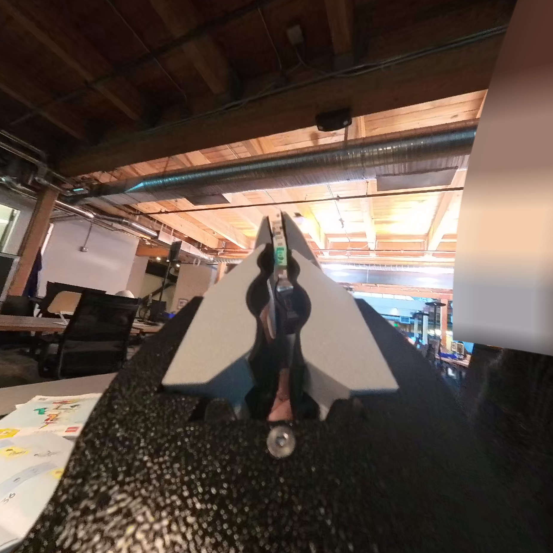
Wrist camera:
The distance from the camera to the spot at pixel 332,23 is 1.68 m.
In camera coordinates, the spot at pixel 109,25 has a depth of 2.25 m.
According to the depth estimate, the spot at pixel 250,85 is 2.51 m from the camera.
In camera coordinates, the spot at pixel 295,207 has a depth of 4.67 m.
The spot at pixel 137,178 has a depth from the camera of 3.67 m.
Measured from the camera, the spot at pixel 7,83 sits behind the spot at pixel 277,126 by 0.40 m.
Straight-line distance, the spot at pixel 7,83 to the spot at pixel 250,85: 2.87 m.
